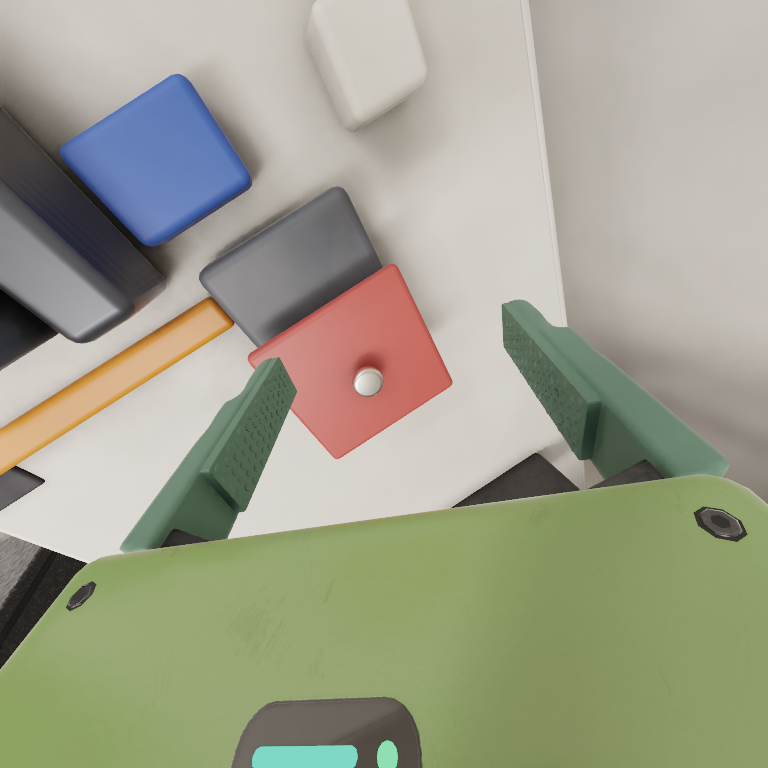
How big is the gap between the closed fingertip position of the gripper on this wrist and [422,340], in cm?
14.7

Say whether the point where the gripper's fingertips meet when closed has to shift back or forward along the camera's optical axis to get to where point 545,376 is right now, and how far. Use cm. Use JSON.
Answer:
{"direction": "back", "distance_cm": 4.9}

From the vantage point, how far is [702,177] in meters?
0.572

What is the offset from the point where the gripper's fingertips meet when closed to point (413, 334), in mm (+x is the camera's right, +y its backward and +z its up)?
(25, -136, 31)

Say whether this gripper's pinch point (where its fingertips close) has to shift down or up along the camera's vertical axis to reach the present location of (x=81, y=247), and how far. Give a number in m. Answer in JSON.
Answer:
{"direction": "up", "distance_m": 0.072}

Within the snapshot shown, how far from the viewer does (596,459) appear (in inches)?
3.24

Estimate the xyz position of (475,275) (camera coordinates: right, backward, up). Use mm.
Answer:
(115, -383, 137)

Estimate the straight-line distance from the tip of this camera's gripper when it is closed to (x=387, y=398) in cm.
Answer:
15.9

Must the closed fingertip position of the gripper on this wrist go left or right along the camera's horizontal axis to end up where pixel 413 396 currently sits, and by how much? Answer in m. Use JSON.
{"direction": "right", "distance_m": 0.027}

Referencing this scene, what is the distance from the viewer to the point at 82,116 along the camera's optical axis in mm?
220

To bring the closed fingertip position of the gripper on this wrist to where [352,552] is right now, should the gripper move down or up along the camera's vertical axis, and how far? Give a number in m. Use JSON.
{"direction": "down", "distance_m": 0.040}

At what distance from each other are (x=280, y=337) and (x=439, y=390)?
163mm

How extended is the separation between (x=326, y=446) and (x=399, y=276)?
176 mm

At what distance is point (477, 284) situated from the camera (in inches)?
15.36

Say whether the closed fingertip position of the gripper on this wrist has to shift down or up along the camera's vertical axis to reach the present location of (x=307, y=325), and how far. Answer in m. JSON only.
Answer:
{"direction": "up", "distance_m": 0.033}

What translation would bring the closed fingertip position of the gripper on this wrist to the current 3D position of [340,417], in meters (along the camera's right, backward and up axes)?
(-0.045, -0.150, -0.048)

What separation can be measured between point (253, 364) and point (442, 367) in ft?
0.575

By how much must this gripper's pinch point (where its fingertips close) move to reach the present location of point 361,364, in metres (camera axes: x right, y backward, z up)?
(-0.023, -0.134, 0.003)

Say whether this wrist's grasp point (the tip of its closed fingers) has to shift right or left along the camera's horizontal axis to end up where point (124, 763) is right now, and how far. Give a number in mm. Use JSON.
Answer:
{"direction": "left", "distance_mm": 30}

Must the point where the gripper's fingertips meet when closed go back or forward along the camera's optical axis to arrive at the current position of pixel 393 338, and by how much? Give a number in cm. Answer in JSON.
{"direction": "forward", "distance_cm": 13.2}
